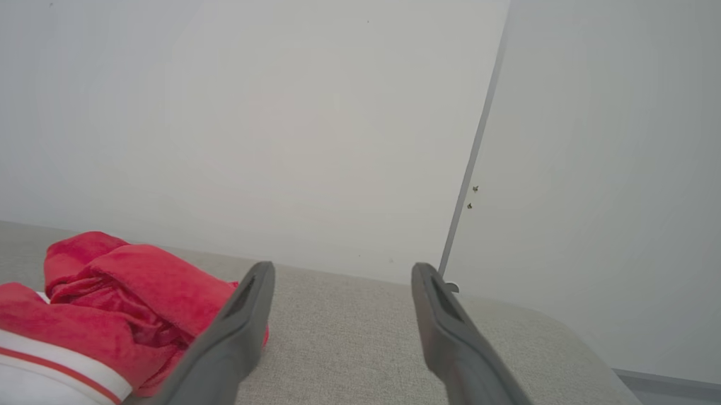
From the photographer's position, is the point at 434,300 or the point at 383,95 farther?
the point at 383,95

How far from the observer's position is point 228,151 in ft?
2.062

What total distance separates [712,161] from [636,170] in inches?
5.87

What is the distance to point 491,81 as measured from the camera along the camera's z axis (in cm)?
61.9

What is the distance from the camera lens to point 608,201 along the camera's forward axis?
729mm

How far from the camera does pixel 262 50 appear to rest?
578 mm

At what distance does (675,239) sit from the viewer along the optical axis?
749 millimetres

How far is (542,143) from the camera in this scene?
69.7 centimetres

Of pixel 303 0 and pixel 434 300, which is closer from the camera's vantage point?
pixel 434 300

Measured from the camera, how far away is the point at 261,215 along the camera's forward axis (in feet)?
2.194

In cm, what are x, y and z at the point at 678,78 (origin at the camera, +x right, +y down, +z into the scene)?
(58.0, -22.6, 65.4)

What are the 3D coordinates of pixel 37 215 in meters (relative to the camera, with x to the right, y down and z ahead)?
(-0.650, 0.025, 0.650)

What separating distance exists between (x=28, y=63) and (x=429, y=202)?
2.482 ft

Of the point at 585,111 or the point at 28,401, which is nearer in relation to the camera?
the point at 28,401

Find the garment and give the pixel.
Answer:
[57, 324]

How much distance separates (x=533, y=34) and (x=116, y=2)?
706 mm

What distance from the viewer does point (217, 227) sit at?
2.204ft

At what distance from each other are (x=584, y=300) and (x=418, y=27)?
0.685 m
